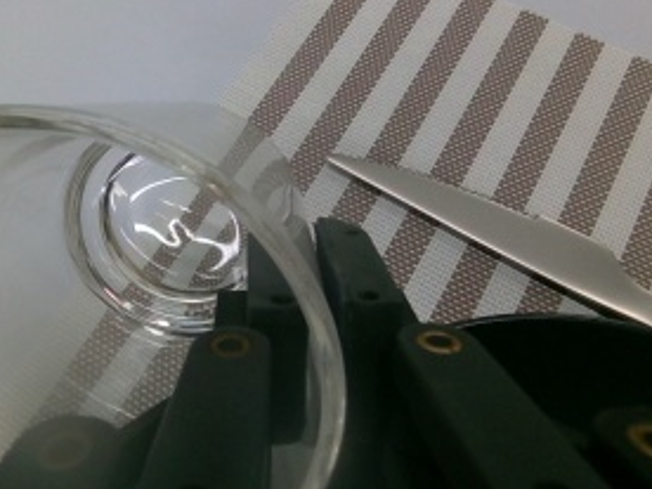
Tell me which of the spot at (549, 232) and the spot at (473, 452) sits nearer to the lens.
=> That's the spot at (473, 452).
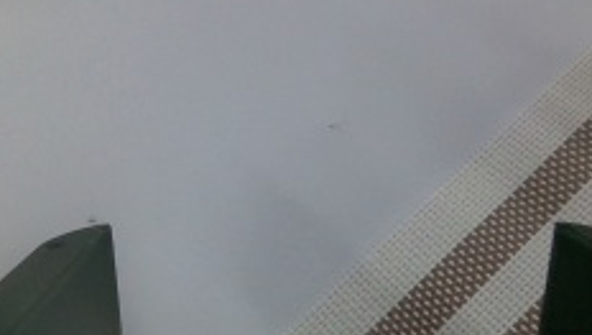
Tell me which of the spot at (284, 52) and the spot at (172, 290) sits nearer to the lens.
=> That's the spot at (172, 290).
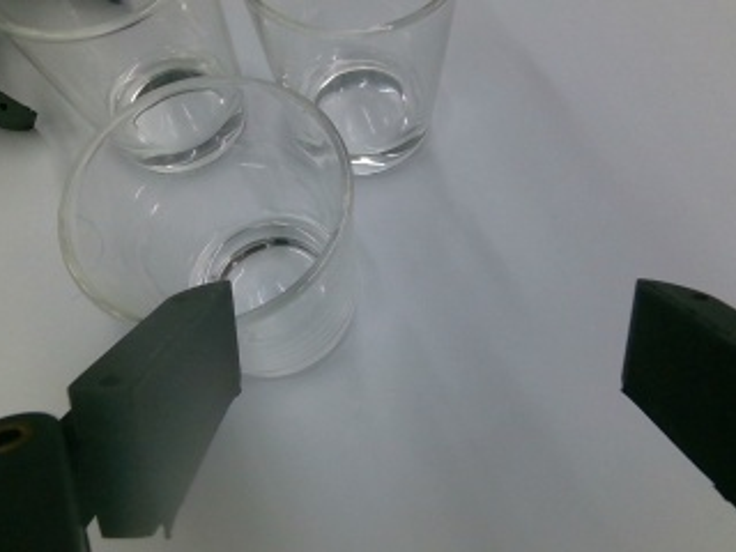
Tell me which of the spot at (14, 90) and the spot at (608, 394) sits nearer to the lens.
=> That's the spot at (608, 394).
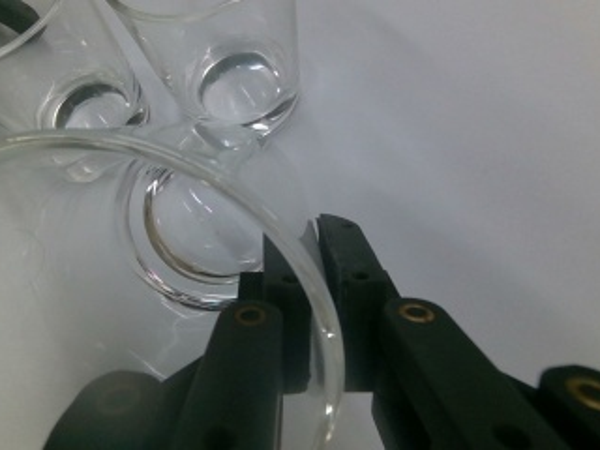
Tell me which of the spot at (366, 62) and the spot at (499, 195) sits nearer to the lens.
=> That's the spot at (499, 195).
